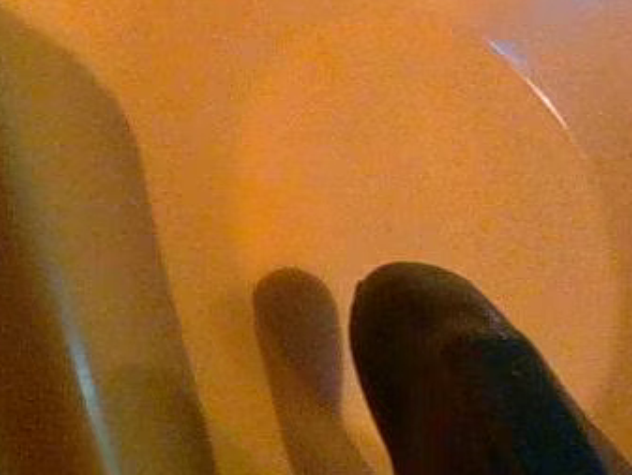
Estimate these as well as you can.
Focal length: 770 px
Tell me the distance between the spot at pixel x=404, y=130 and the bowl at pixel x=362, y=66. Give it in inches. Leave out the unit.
0.5
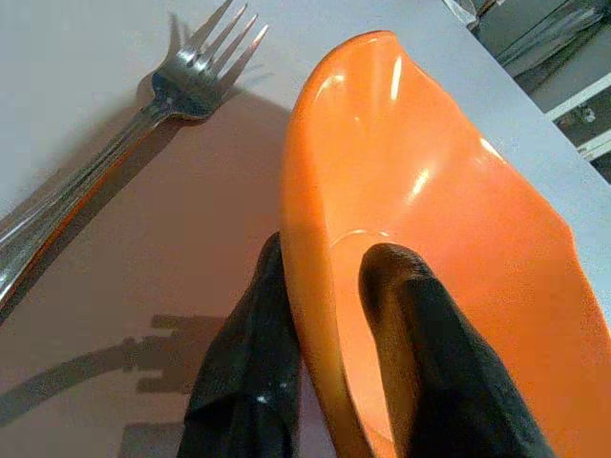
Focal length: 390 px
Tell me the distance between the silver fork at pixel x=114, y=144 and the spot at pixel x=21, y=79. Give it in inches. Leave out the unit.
1.2
